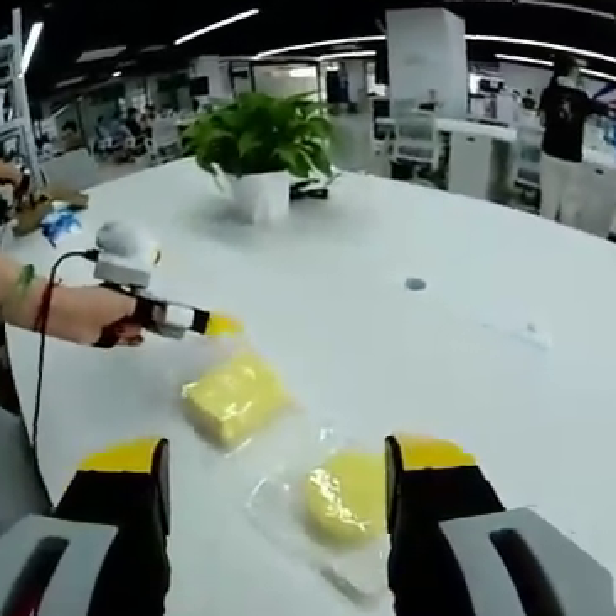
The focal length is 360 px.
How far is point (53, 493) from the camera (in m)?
0.28
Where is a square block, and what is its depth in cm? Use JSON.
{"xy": [233, 396], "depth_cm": 35.5}
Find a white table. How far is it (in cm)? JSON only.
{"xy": [544, 392], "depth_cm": 33.3}
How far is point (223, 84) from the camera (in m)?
5.36
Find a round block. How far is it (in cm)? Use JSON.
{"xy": [345, 497], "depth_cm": 24.5}
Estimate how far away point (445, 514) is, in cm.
5.9
